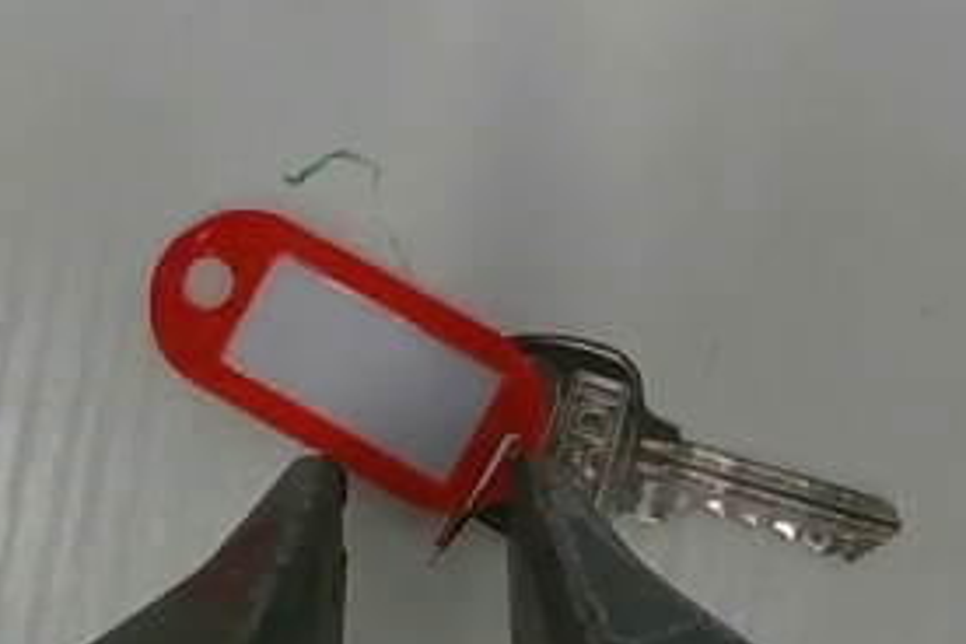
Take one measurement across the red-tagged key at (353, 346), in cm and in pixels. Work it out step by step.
Physical span ≈ 2.2 cm
Edge pixels: (301, 442), (394, 274)
Apparent span = √((394 - 301)² + (442 - 274)²) = 192 px
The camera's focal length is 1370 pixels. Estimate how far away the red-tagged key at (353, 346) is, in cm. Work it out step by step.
Distance from the camera = focal length · physical span / apparent span = 1370 · 2.2 / 192 = 15.7 cm
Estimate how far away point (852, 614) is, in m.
0.160
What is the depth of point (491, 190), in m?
0.161
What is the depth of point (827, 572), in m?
0.160
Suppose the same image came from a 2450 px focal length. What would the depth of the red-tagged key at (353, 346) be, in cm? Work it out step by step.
Distance from the camera = focal length · physical span / apparent span = 2450 · 2.2 / 192 = 28.1 cm
